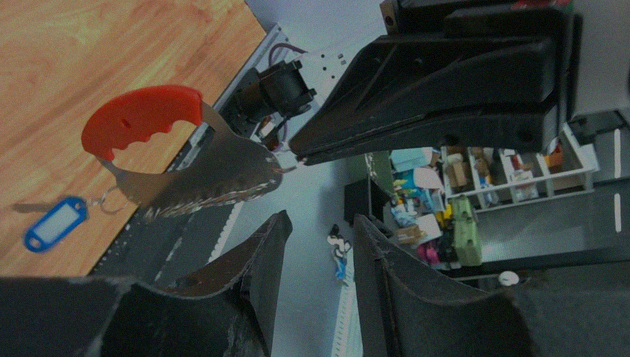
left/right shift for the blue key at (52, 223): 25.5cm left.
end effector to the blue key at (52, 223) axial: 7.8cm.
